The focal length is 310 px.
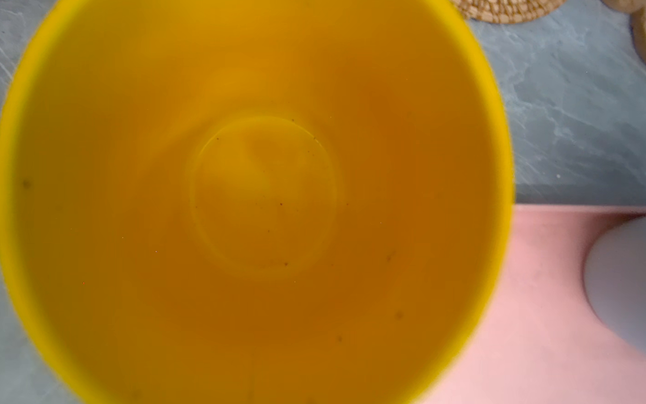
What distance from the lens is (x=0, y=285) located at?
0.152m

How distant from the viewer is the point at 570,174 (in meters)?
0.199

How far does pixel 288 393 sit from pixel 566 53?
0.232 meters

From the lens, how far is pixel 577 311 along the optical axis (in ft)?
0.636

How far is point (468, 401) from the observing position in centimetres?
18.5

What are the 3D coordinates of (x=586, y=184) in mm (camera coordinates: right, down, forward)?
(145, -11, 200)

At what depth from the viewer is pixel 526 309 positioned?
0.190 meters

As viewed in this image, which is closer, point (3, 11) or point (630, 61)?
point (3, 11)

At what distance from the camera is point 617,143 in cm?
20.3

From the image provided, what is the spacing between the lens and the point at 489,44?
19.5cm

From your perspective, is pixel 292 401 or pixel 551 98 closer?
pixel 292 401

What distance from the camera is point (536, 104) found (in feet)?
0.649

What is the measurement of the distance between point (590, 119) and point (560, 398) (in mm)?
142

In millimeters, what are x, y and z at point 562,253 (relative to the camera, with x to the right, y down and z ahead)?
(126, 24, 194)

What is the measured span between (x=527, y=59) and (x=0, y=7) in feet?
1.059

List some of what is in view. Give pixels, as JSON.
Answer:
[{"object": "yellow cup", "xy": [254, 181]}]

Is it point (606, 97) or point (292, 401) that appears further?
point (606, 97)
